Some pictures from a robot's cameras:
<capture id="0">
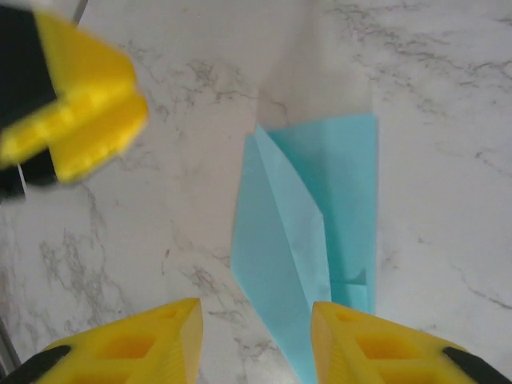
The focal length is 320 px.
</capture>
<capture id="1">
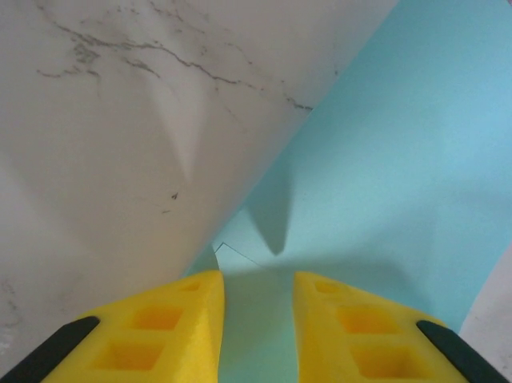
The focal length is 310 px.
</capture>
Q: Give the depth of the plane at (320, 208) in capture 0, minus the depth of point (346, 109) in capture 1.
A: 99mm
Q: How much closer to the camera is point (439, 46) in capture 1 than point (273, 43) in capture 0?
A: 143mm
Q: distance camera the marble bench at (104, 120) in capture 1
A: 81mm
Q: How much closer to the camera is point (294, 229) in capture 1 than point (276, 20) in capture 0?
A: 153mm
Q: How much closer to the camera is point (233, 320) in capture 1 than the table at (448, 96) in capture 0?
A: 75mm
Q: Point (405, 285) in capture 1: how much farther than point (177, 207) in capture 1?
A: 23mm
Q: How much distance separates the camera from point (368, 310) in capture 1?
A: 69mm
